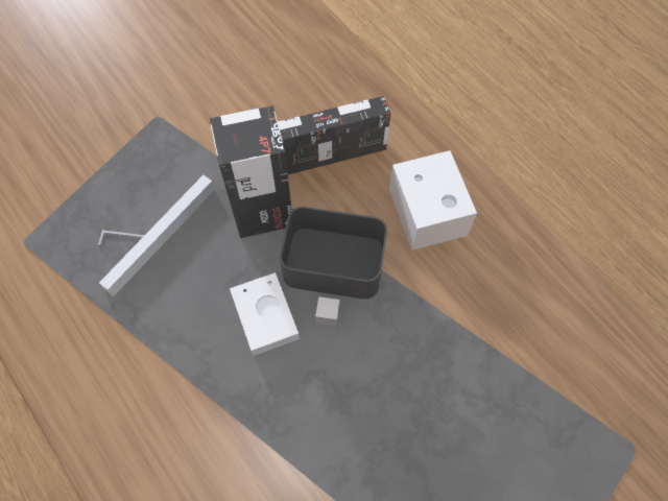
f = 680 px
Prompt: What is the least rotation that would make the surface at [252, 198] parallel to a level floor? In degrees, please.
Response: About 90 degrees.

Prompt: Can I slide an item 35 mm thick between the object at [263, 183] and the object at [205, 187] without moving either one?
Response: Nope.

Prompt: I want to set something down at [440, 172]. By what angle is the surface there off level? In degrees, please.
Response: About 0 degrees.

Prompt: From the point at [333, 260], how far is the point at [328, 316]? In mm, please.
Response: About 78 mm.

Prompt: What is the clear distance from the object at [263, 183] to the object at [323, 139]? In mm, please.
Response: About 12 mm.

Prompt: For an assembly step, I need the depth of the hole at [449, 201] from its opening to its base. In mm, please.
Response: About 10 mm.

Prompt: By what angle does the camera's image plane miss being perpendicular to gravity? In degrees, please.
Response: About 25 degrees.

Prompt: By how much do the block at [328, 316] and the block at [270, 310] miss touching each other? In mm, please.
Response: About 23 mm.

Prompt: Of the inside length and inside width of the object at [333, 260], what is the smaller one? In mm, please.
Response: About 73 mm.

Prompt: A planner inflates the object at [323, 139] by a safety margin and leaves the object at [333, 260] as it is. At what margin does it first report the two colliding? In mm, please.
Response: About 74 mm.

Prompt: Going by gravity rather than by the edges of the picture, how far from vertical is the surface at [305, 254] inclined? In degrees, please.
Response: About 90 degrees.

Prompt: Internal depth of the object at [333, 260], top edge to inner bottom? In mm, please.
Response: About 50 mm.

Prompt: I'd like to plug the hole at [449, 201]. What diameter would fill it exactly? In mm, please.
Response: About 18 mm.

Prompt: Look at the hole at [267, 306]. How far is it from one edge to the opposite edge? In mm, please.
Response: About 26 mm.

